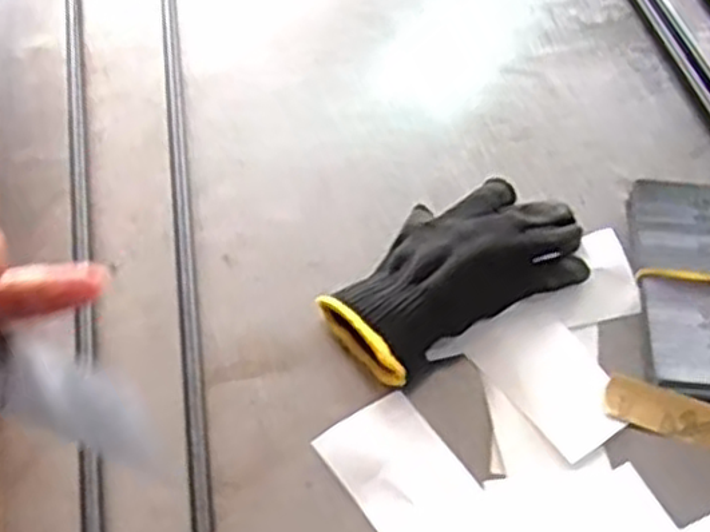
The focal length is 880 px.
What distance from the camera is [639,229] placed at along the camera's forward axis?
0.62 meters

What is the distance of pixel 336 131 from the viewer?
0.69 meters

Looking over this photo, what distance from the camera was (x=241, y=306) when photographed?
616 millimetres

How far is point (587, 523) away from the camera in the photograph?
0.52 metres

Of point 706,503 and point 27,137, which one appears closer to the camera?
point 706,503

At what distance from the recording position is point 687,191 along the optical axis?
644mm

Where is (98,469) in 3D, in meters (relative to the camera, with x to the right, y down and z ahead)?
(-0.154, 0.123, 0.533)

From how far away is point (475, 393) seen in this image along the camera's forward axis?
1.887 ft

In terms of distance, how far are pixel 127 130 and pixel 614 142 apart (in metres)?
0.39

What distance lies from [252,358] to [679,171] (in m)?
0.35

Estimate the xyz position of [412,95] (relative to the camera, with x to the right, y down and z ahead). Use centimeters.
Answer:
(4.7, -13.8, 71.3)

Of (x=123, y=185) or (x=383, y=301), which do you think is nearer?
(x=383, y=301)

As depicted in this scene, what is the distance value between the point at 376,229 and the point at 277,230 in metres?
0.07

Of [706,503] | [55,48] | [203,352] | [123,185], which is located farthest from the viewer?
[55,48]

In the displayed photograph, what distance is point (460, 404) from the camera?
0.57 meters

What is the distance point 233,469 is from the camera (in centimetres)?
54.4

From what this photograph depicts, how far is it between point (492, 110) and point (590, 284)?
17.7 cm

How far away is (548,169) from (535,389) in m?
0.20

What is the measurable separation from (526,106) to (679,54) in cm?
15.2

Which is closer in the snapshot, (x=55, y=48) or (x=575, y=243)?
(x=575, y=243)

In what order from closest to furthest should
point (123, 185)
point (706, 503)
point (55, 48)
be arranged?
point (706, 503) → point (123, 185) → point (55, 48)

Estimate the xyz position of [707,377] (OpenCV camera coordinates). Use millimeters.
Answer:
(228, 72, 567)

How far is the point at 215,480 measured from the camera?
21.28 inches
